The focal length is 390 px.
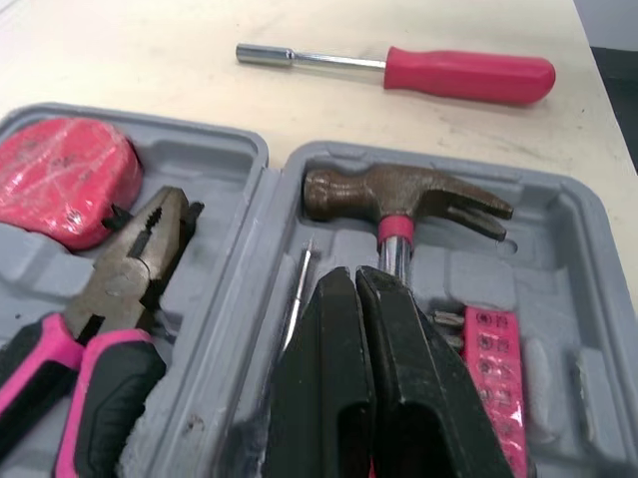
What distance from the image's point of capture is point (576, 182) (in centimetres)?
15.0

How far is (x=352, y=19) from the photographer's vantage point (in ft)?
0.89

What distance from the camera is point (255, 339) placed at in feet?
0.38

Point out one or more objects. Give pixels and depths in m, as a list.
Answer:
- pliers [129, 269]: 0.130 m
- hammer [398, 194]: 0.149 m
- pink tape measure [65, 186]: 0.148 m
- pink screwdriver [468, 75]: 0.207 m

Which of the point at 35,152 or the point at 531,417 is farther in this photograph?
the point at 35,152

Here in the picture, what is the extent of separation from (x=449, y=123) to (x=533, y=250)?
0.09 metres

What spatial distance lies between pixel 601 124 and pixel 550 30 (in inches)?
3.83

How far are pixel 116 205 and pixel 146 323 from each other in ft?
0.19

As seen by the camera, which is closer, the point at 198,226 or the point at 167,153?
the point at 198,226

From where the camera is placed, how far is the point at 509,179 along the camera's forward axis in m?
0.15

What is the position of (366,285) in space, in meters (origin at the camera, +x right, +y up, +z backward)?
(0.010, -0.010, -0.083)

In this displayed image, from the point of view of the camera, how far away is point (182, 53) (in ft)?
0.81

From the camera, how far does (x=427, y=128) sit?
0.21 m

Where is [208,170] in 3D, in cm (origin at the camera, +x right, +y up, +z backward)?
(-4.9, 3.0, -17.5)

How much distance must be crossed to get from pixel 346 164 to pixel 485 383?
0.09 metres

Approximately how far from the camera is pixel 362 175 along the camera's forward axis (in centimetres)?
15.8

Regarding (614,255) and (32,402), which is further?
(614,255)

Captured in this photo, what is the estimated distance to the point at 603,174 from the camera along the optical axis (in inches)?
7.37
